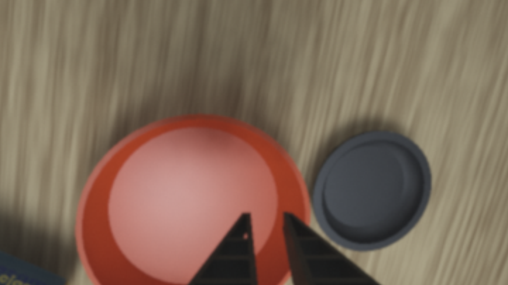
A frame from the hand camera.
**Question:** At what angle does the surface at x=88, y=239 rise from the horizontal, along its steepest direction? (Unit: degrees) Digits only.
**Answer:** 72

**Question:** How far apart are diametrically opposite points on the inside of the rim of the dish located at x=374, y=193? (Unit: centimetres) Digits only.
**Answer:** 6

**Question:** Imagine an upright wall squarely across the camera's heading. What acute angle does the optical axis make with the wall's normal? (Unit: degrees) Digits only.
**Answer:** 71

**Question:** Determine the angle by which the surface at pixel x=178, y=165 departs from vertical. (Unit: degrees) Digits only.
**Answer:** 90

